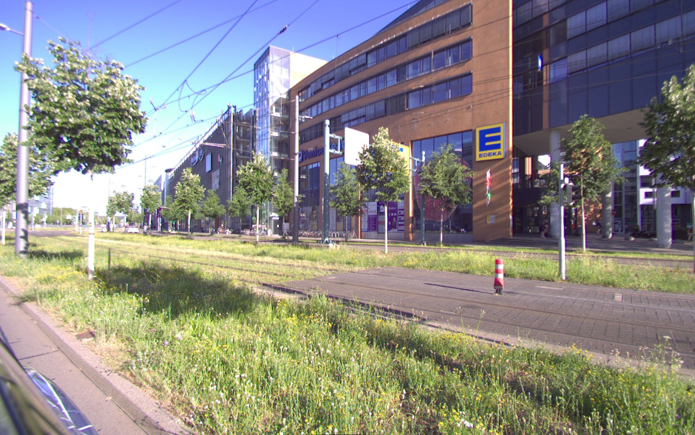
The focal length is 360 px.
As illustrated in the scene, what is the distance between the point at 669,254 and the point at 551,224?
11048 millimetres

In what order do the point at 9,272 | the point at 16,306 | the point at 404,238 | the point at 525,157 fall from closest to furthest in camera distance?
1. the point at 16,306
2. the point at 9,272
3. the point at 404,238
4. the point at 525,157

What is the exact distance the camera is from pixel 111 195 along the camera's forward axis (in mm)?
57370

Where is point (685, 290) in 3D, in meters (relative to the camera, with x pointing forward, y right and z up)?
(9.14, 8.68, -1.84)

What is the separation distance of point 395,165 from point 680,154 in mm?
10042

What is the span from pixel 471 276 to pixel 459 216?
27.9m

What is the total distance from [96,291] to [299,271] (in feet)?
22.4

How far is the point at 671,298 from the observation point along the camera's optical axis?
8255 mm

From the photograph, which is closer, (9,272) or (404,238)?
(9,272)

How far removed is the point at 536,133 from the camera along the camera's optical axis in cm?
3324

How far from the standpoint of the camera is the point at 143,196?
40.4 metres

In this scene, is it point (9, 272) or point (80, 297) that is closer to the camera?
point (80, 297)

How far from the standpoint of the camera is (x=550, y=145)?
125 feet

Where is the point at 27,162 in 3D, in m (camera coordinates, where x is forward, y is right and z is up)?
(13.54, -11.80, 1.94)

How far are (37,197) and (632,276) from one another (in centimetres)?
2371

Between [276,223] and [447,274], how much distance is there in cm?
5314

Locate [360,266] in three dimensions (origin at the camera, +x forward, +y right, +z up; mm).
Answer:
(14805, 753, -2011)

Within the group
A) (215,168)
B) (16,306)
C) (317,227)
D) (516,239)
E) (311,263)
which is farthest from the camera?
(215,168)

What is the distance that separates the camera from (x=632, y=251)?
77.7 feet

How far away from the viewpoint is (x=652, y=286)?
9.67 m

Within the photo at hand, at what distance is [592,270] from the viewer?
10919mm

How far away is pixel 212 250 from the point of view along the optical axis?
75.7 ft
